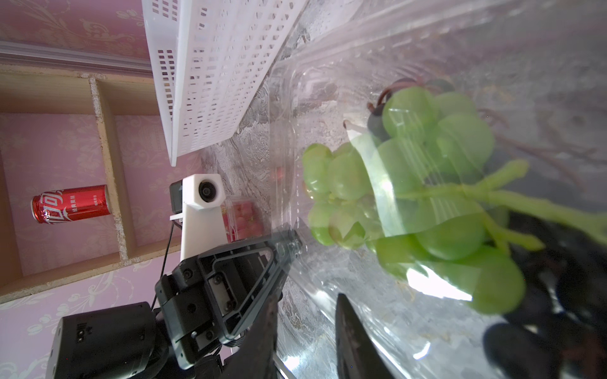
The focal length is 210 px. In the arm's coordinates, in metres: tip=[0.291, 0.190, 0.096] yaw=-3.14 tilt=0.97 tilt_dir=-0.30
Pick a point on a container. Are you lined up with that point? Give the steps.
Container: pixel (445, 54)
Going straight down, the gripper lands at: (410, 249)
Gap right in the picture ≈ 0.008 m
Gap up in the picture ≈ 0.110 m
Picture right, in the arm's axes = (cos(yaw), sin(yaw)) = (cos(-3.14), sin(-3.14)) = (-1.000, -0.002)
Picture up, in the arm's axes = (-sin(yaw), cos(yaw)) = (0.002, -1.000)
Move = gap right * picture right + gap up * picture up = 0.008 * (-1.000, -0.002) + 0.110 * (0.002, -1.000) = (-0.008, -0.110) m
Target = tip + move = (0.291, 0.190) + (-0.008, -0.110) = (0.283, 0.080) m
Length of the move = sqrt((-0.008)^2 + (-0.110)^2) = 0.110 m
Lined up (within 0.02 m)? 0.110 >= 0.02, so no
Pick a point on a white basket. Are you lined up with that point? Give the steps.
White basket: pixel (226, 45)
Going straight down, the gripper lands at: (410, 249)
Gap right in the picture ≈ -0.129 m
Gap up in the picture ≈ 0.137 m
Picture right, in the arm's axes = (cos(yaw), sin(yaw)) = (cos(-3.14), sin(-3.14)) = (-1.000, -0.002)
Picture up, in the arm's axes = (-sin(yaw), cos(yaw)) = (0.002, -1.000)
Move = gap right * picture right + gap up * picture up = -0.129 * (-1.000, -0.002) + 0.137 * (0.002, -1.000) = (0.129, -0.137) m
Target = tip + move = (0.291, 0.190) + (0.129, -0.137) = (0.420, 0.053) m
Length of the move = sqrt(0.129^2 + (-0.137)^2) = 0.188 m
Lined up (within 0.02 m)? 0.188 >= 0.02, so no
